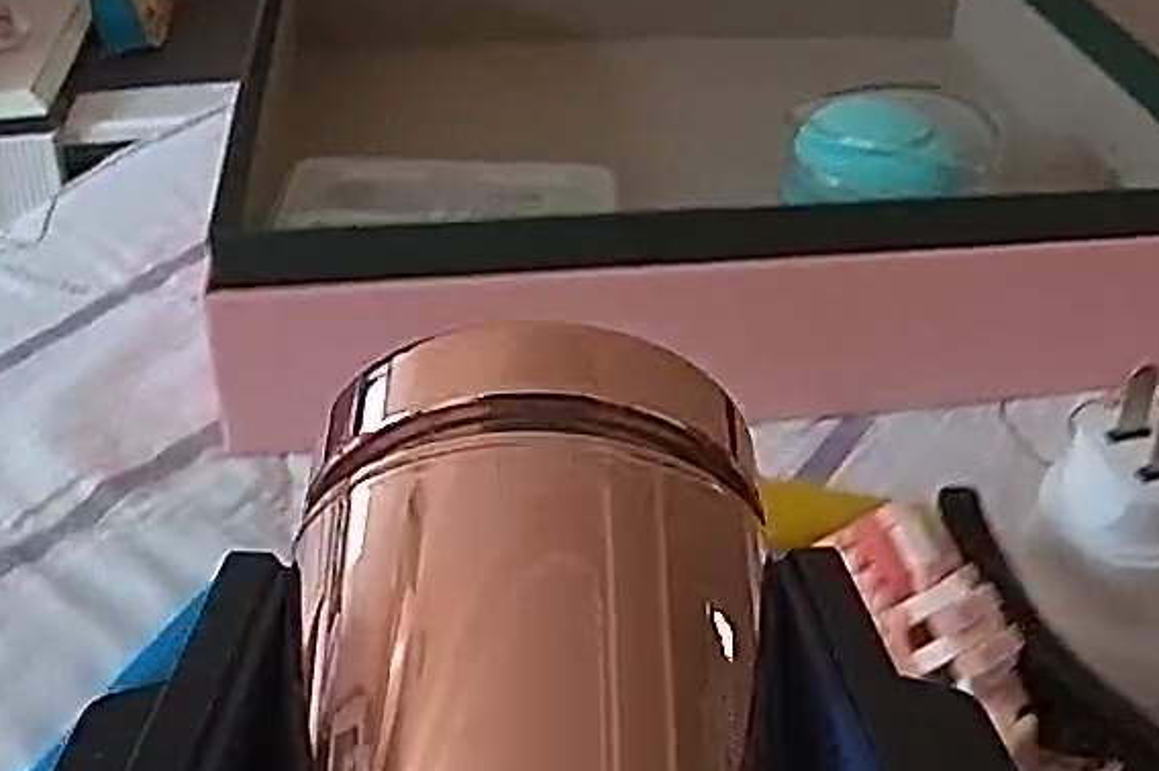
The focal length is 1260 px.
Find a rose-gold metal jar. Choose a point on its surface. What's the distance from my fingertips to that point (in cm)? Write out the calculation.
Where the fingertips would meet: at (517, 586), depth ≈ 13.1 cm
Rose-gold metal jar: at (531, 541), depth ≈ 9.7 cm
Forward = object depth - fingertip depth = 9.7 - 13.1 = -3.4 cm
Right of the fingertips ≈ 0.1 cm
Down from the fingertips ≈ -1.3 cm
Total distance = √(forward² + right² + down²) = √((-3.4)² + 0.1² + (-1.3)²) = 3.6 cm
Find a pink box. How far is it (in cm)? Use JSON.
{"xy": [509, 109], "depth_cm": 44.6}
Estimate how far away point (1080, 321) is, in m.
0.300
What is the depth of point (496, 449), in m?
0.103
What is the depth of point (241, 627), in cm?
10.0
